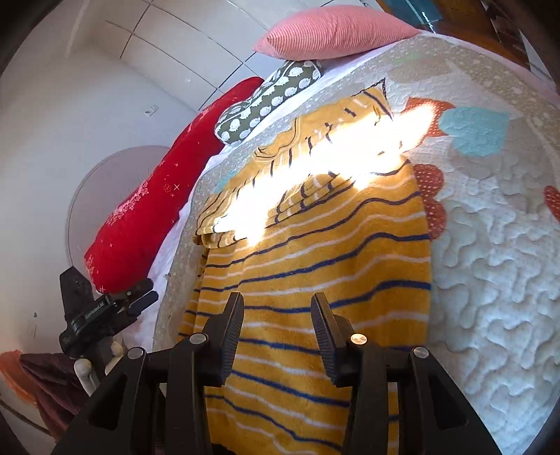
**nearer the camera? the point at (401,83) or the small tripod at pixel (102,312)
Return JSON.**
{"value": "small tripod at pixel (102,312)"}

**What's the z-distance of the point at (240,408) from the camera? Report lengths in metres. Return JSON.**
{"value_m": 0.164}

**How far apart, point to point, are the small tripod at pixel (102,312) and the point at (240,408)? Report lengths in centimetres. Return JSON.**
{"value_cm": 19.6}

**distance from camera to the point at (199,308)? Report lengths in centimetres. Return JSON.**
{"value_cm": 28.9}

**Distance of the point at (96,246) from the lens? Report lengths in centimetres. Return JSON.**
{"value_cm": 70.0}

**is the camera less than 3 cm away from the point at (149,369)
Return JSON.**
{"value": false}

